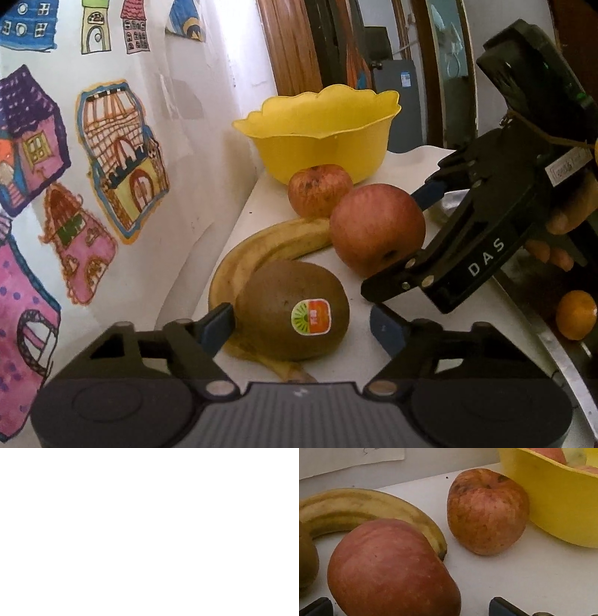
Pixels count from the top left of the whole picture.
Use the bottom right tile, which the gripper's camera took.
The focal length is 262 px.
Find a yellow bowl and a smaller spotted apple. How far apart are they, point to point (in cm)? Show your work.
Yellow bowl: pixel (582, 514), depth ≈ 15.3 cm
Smaller spotted apple: pixel (486, 512), depth ≈ 16.5 cm
Gap in the image plane ≈ 7.1 cm
Depth gap = 16.5 - 15.3 = 1.2 cm
Total distance = sqrt(gap in the image plane^2 + depth gap^2) = sqrt(7.1^2 + 1.2^2) = 7.2 cm
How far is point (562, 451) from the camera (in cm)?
20.9
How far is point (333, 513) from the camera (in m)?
0.199
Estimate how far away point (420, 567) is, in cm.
10.8
